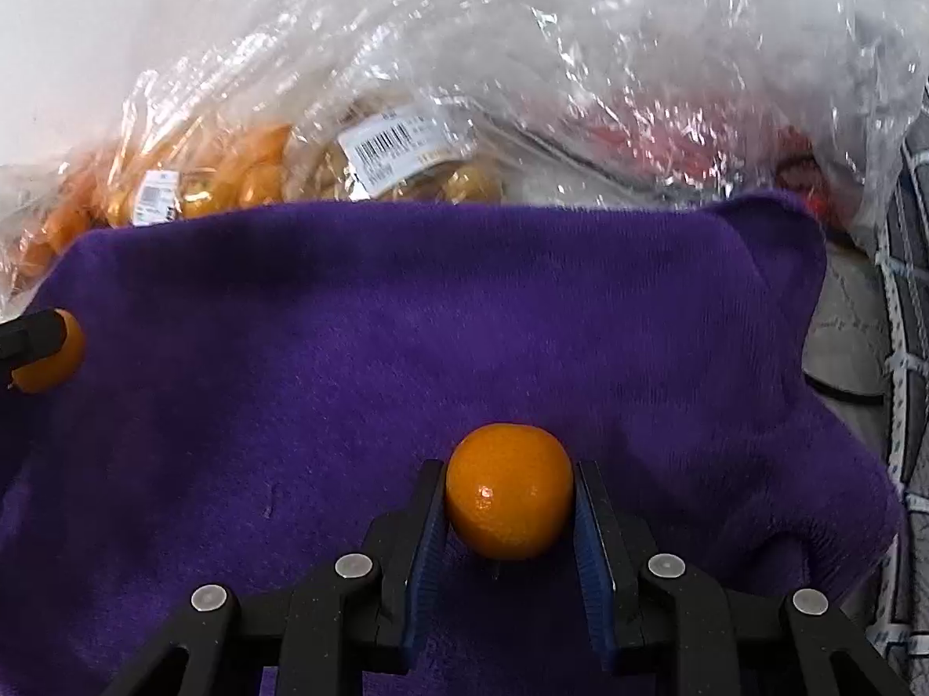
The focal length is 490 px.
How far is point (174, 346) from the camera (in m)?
0.174
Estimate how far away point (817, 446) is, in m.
0.090
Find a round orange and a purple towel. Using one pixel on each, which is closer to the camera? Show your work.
Round orange: at (510, 477), depth ≈ 10.4 cm
Purple towel: at (271, 375), depth ≈ 16.1 cm
Comparison: 10.4 < 16.1
Closer to the camera: round orange
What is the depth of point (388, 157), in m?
0.193
